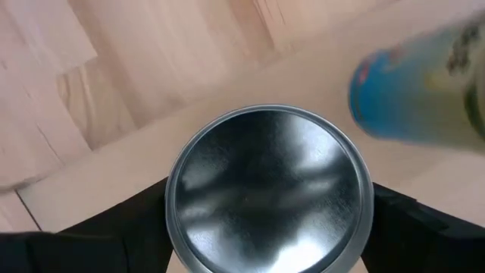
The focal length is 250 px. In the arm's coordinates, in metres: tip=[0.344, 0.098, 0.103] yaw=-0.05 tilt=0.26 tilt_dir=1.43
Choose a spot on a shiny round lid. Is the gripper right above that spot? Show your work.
Shiny round lid: at (270, 203)
Where the gripper would land: (264, 180)
Error right in the image: about -0.001 m
Error up in the image: about -0.002 m
Image right, in the arm's axes = (cos(yaw), sin(yaw)) = (cos(-0.05), sin(-0.05)) = (0.999, -0.050)
Image up, in the arm's axes = (-sin(yaw), cos(yaw)) = (0.050, 0.999)
Move = error right * image right + error up * image up = -0.001 * (0.999, -0.050) + (-0.002) * (0.050, 0.999) = (-0.001, -0.002) m
Target = tip + move = (0.344, 0.098) + (-0.001, -0.002) = (0.343, 0.096) m
Length of the move = sqrt((-0.001)^2 + (-0.002)^2) = 0.002 m
Lined up (within 0.02 m)? 0.002 < 0.02, so yes
